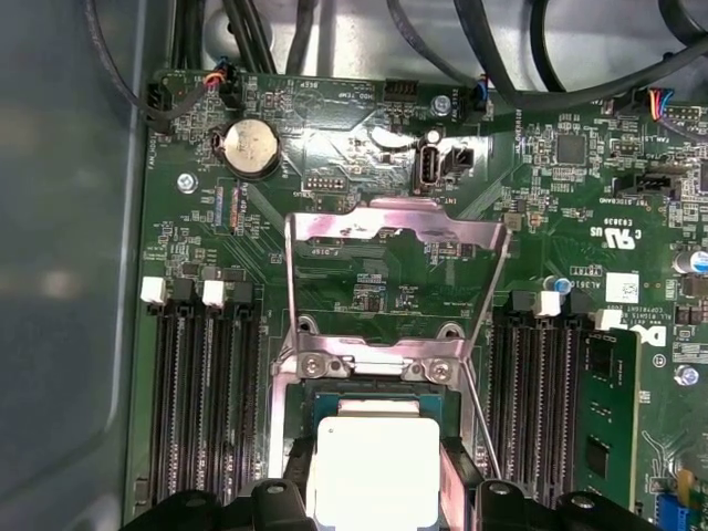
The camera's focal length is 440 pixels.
<question>How far would I have to move to get from the hinged load plate at pixel 365,227 to pixel 313,316 in a straight line? No need to be exact. Reply in plain English. If it isn't there, say "skip".</question>
<answer>About 4 centimeters.</answer>
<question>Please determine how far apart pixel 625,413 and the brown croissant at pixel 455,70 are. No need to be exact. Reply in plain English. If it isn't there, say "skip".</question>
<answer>skip</answer>
